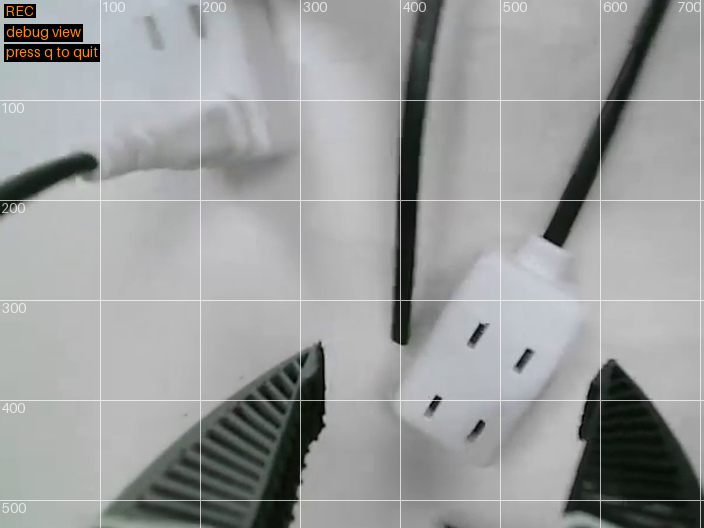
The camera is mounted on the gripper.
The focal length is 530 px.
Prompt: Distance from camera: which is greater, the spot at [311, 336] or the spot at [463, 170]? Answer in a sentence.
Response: In terms of distance to the camera, between the spot at [311, 336] and the spot at [463, 170] the larger belongs to the spot at [311, 336].

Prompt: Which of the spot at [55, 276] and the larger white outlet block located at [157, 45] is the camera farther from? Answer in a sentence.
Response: From the camera's viewpoint, the farther of the spot at [55, 276] and the larger white outlet block located at [157, 45] is the spot at [55, 276].

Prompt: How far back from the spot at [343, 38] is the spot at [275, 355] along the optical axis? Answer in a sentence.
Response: The extra depth of the spot at [275, 355] over the spot at [343, 38] is 3.1 centimeters.

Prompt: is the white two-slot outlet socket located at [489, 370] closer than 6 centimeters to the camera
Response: nope

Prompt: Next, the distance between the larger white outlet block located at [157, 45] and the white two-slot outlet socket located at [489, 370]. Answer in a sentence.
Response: In the real scene, the larger white outlet block located at [157, 45] and the white two-slot outlet socket located at [489, 370] are separated by 11.3 centimeters, point to point.

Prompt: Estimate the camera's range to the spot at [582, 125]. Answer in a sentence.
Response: The spot at [582, 125] has a depth from the camera of 11.5 centimeters.

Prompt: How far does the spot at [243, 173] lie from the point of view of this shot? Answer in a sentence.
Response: In this image, the depth of the spot at [243, 173] is roughly 13.3 centimeters.

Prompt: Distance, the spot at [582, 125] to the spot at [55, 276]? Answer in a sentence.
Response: Measured point to point, the spot at [582, 125] and the spot at [55, 276] are 14.5 centimeters apart.

